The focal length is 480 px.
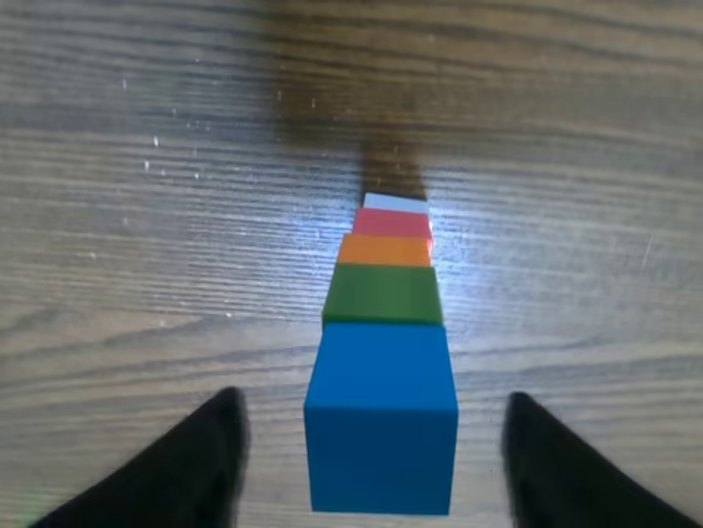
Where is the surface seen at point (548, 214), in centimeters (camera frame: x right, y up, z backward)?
(8.2, 2.0, -19.5)

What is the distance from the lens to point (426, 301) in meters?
0.106

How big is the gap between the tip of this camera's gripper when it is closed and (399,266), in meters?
0.039

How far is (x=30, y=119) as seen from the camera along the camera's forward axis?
19.8 cm

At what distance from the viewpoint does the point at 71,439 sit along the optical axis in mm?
265

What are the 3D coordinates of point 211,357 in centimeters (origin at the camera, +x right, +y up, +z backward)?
(-6.8, -4.5, -23.7)

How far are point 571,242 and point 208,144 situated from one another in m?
0.156

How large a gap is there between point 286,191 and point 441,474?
0.493ft

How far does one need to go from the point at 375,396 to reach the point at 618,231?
0.163 metres

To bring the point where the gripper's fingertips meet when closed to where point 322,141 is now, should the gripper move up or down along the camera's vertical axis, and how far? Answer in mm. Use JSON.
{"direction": "up", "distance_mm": 80}

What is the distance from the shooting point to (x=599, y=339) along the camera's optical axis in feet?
0.708

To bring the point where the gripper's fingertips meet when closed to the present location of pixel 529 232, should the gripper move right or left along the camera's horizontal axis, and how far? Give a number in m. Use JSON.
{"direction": "right", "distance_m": 0.070}

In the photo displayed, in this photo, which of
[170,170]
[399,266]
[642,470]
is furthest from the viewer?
[642,470]

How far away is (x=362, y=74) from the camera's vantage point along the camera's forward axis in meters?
0.180

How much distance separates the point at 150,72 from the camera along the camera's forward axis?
0.613ft

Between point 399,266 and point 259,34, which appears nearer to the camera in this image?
point 399,266

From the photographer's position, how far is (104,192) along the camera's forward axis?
0.680 feet

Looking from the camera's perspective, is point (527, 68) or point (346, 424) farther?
point (527, 68)

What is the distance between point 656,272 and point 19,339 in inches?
11.81

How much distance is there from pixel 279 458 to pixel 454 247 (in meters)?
0.151

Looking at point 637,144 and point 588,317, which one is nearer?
point 637,144

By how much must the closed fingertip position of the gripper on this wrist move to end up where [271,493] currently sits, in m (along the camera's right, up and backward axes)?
(-0.049, -0.098, -0.172)

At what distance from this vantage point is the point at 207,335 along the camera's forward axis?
0.232 metres

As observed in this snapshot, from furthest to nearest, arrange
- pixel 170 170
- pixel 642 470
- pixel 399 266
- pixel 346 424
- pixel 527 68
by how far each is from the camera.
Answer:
pixel 642 470 → pixel 170 170 → pixel 527 68 → pixel 399 266 → pixel 346 424

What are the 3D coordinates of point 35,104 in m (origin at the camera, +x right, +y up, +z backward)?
(-0.125, 0.063, -0.195)

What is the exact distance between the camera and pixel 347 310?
0.103 m
